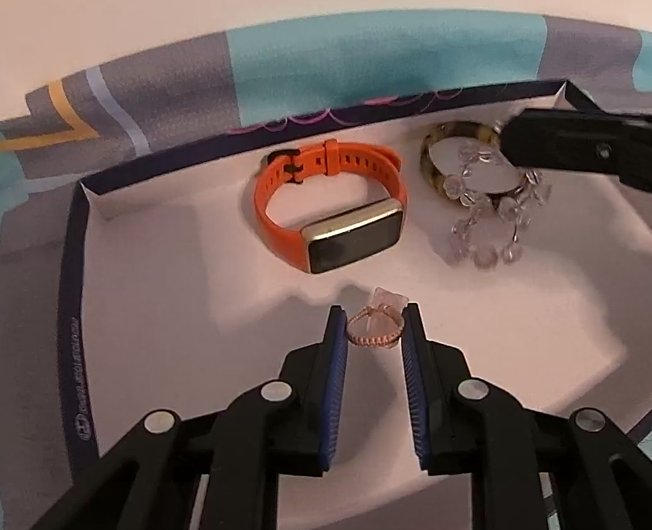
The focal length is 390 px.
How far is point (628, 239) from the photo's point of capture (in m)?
0.165

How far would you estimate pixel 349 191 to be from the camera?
0.600 ft

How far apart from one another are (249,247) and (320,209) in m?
0.038

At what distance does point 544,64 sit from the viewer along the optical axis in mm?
260

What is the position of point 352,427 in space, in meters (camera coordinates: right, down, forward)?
(0.008, 0.058, 0.128)

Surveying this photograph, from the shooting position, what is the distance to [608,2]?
0.236m

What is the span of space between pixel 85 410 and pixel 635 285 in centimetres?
24.7

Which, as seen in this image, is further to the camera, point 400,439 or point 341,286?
point 341,286

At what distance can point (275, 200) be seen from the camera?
0.594 feet

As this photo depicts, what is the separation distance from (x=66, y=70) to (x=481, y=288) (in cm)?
27.3

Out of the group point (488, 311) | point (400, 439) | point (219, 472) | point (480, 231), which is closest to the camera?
point (219, 472)

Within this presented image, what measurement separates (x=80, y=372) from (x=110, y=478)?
0.245ft

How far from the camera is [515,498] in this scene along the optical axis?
1.97 inches

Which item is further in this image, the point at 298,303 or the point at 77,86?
the point at 77,86

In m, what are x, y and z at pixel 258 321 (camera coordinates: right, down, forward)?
(-0.027, 0.022, 0.150)

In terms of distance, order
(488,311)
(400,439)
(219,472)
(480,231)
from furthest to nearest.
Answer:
(480,231), (488,311), (400,439), (219,472)

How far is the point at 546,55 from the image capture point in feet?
0.832

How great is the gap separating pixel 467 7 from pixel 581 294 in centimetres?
22.4

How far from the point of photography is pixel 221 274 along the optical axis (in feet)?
0.526

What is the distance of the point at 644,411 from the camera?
0.117 metres

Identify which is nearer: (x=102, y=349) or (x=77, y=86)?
(x=102, y=349)

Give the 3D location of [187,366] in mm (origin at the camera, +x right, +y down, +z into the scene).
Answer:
(-54, 40, 139)

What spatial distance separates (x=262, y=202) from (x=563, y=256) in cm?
14.3
